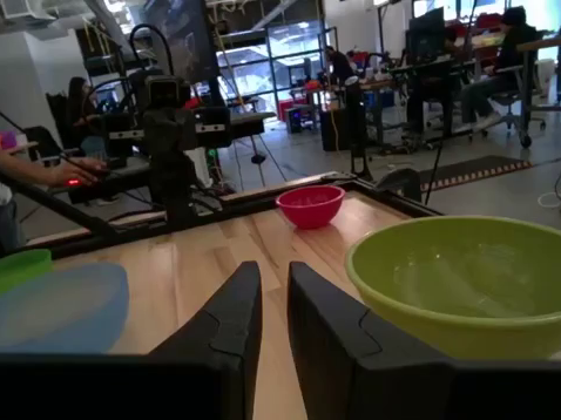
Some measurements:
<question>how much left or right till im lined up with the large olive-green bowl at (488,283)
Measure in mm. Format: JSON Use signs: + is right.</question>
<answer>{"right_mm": 229}</answer>
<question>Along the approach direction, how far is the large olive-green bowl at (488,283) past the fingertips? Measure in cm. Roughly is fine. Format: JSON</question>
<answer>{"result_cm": 22}</answer>
